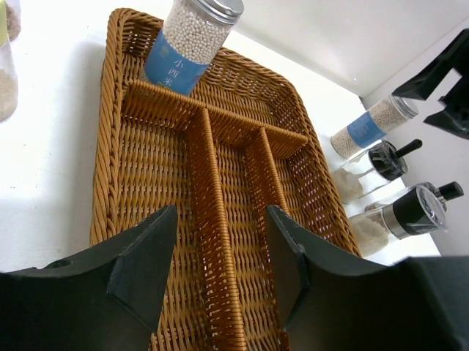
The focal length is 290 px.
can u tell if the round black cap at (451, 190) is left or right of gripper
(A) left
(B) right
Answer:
(B) right
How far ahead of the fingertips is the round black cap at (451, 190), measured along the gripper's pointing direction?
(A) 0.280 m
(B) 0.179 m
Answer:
(B) 0.179 m
